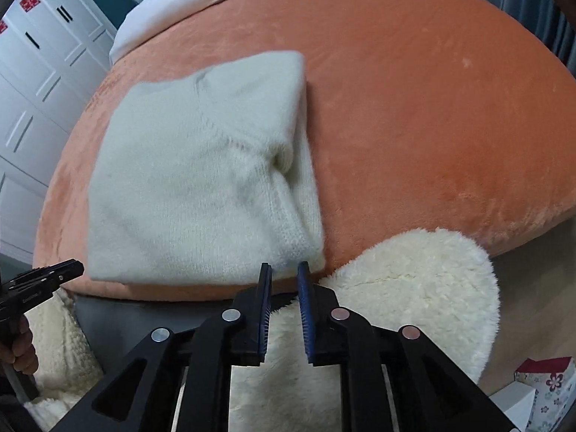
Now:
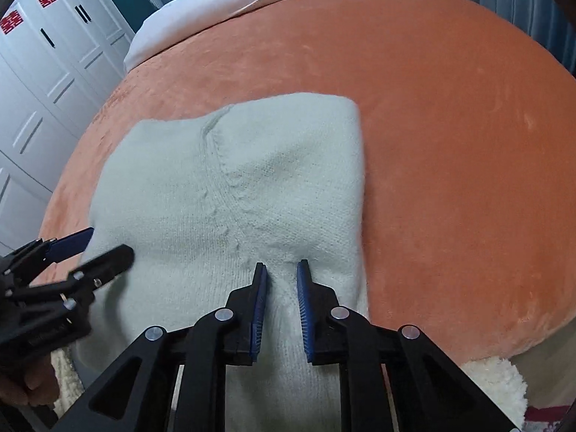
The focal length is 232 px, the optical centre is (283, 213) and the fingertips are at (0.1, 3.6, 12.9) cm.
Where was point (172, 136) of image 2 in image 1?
[167, 90]
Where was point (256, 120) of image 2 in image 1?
[234, 72]
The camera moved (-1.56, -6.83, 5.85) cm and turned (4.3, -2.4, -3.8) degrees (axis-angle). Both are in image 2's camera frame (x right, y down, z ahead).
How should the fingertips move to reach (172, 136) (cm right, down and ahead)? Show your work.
In image 1: (167, 90)
Lens distortion: too large to triangulate
Depth by eye ≈ 16.5 cm
Right of the camera ≈ -9.0 cm
Down from the camera ≈ -6.3 cm
Offset = (right, down, depth) - fingertips = (-9.0, -6.3, 16.5) - (0.1, 3.6, 12.9) = (-9.1, -9.9, 3.6) cm
Is that point where the fingertips would close? no
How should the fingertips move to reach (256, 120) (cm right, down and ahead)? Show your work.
In image 1: (234, 72)
Lens distortion: too large to triangulate
Depth by eye ≈ 14.6 cm
Right of the camera ≈ -1.8 cm
Down from the camera ≈ -6.3 cm
Offset = (right, down, depth) - fingertips = (-1.8, -6.3, 14.6) - (0.1, 3.6, 12.9) = (-1.9, -9.9, 1.7) cm
Is that point where the fingertips would close? no
